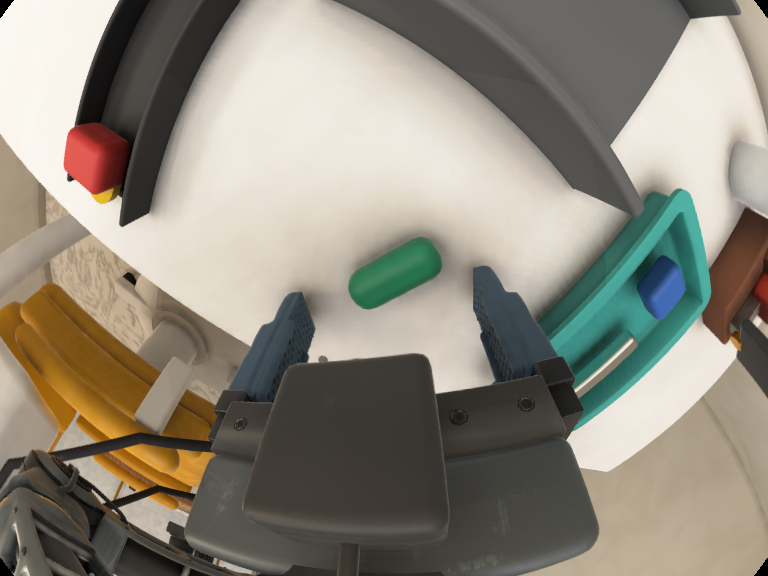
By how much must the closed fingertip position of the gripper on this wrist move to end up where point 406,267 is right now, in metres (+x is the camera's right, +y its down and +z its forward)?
(0.008, -0.017, -0.025)

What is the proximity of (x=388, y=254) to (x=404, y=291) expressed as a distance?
20 mm

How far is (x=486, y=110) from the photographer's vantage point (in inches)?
4.40

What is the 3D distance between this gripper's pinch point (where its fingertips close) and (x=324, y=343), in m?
0.061

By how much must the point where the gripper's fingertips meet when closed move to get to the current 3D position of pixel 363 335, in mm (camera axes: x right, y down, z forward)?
(-16, 24, 24)

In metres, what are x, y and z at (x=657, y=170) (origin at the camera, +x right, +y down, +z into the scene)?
(0.183, -0.078, 0.113)

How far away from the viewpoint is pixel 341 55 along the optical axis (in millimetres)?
100

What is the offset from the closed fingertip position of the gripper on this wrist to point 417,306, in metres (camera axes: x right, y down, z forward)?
(0.017, 0.004, 0.012)

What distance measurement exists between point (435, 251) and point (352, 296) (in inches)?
1.88

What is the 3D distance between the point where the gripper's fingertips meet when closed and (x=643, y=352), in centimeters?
23.7

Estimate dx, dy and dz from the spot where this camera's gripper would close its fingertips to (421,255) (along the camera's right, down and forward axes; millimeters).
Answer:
(15, -22, -28)

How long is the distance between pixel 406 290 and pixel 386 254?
21 mm

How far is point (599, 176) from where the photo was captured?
0.084m

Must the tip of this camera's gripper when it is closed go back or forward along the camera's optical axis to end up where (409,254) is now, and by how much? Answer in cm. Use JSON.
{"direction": "back", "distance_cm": 2.6}

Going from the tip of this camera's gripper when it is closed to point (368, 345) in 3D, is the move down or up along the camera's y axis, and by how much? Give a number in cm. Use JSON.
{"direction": "down", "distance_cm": 3.2}

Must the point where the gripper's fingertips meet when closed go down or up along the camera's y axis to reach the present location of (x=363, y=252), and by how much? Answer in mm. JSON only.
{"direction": "up", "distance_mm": 26}

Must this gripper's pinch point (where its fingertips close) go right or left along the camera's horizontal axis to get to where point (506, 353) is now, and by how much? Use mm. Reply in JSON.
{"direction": "right", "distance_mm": 41}

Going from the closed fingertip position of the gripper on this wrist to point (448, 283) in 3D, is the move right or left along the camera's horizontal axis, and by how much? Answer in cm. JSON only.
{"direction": "right", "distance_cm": 3.5}

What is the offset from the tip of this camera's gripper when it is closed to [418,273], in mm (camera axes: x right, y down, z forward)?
(14, -14, -24)

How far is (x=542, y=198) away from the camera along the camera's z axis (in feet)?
0.436
